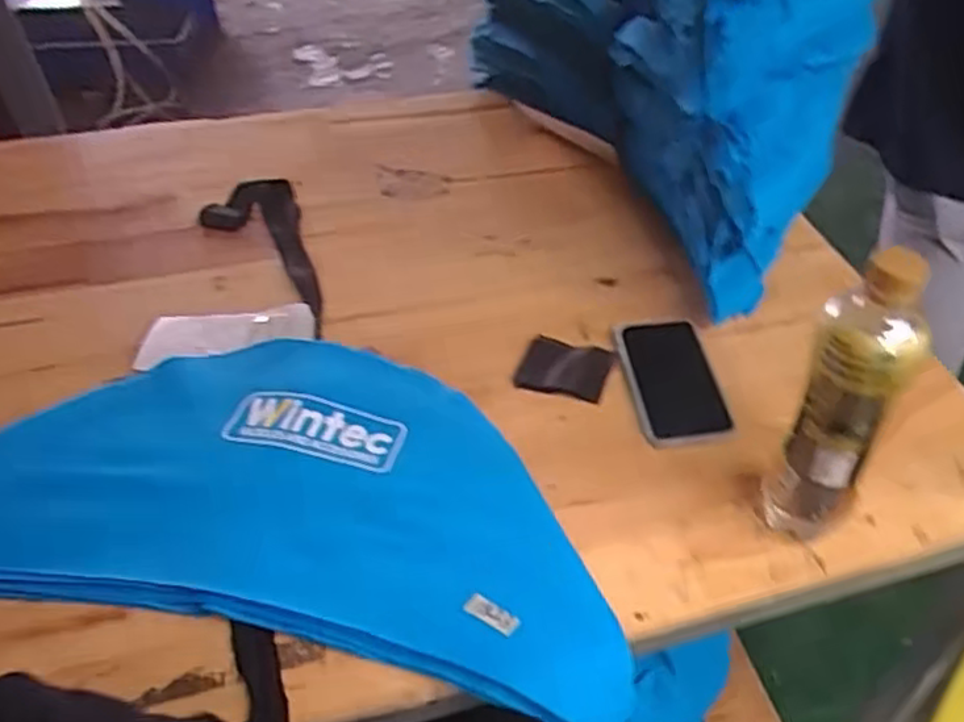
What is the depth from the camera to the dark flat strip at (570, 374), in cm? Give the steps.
Opposite edges: (519, 359), (608, 378)
Real size across the line of sight ≈ 7.7 cm
Size in the image = √((608 − 519)² + (378 − 359)²) = 91 px
Focal length ≈ 810 px
Depth = focal length × real size ÷ size in the image = 810 × 7.7 ÷ 91 = 68.5 cm
